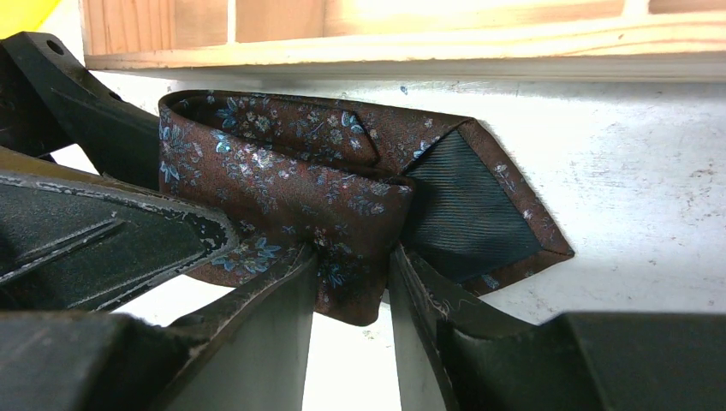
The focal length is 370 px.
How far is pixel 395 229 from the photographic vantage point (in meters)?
0.128

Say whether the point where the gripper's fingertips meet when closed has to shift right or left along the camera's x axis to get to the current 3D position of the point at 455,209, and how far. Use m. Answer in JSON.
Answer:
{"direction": "right", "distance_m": 0.037}

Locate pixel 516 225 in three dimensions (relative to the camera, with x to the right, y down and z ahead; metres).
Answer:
(0.053, 0.007, 0.126)

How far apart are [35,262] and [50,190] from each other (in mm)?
24

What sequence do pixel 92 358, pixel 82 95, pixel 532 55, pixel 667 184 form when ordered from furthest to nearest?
1. pixel 82 95
2. pixel 667 184
3. pixel 532 55
4. pixel 92 358

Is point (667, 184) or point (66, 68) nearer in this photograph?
point (667, 184)

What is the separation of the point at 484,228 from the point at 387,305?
6.0 centimetres

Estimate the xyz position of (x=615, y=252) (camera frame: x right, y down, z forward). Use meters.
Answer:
(0.081, 0.015, 0.116)

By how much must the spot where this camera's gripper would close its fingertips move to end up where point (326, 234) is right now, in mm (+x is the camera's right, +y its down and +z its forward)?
(-9, -8, -17)

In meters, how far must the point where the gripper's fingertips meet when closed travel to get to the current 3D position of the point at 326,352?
0.073

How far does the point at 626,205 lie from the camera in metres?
0.113

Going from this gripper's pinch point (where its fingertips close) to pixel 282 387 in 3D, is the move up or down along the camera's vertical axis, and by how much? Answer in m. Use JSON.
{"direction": "down", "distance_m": 0.024}

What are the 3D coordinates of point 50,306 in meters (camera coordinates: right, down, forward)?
(-0.102, 0.033, 0.121)

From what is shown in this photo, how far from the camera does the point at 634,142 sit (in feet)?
0.358

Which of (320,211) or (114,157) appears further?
(114,157)

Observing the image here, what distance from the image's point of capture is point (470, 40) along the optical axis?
8.4cm

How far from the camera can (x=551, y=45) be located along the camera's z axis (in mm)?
75

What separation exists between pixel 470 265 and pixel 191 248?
0.097 metres

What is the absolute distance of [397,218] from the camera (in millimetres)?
126

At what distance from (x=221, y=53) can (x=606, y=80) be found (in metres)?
0.121

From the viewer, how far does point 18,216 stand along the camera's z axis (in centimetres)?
11.0

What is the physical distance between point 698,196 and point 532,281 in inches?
2.08

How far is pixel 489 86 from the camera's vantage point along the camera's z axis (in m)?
0.129

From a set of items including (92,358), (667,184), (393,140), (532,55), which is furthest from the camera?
(393,140)

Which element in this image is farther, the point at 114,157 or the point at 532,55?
the point at 114,157

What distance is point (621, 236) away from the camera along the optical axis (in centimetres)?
11.5

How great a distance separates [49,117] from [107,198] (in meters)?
0.093
